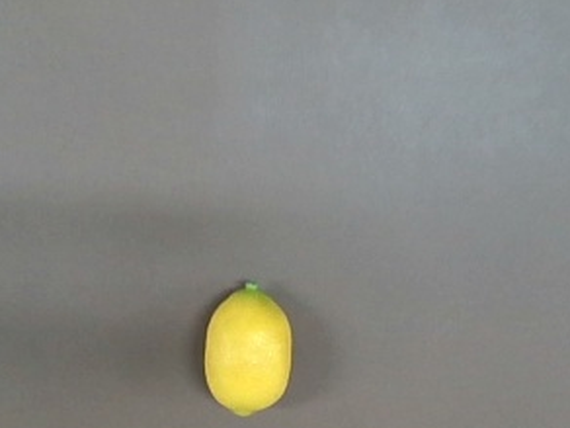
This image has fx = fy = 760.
Depth reading at the surface at 88,427?

Approx. 57.6 centimetres.

Please determine how far apart the surface at 432,49 and the surface at 403,247 are.

Approx. 14.1 centimetres.

How far is the surface at 34,331 from where the picture was taken?

Approx. 56.9 centimetres.

How far back from the lens is the surface at 403,247?

Approx. 55.1 centimetres.

What is the distance between the camera and the surface at 369,157?

Approx. 54.6 centimetres.

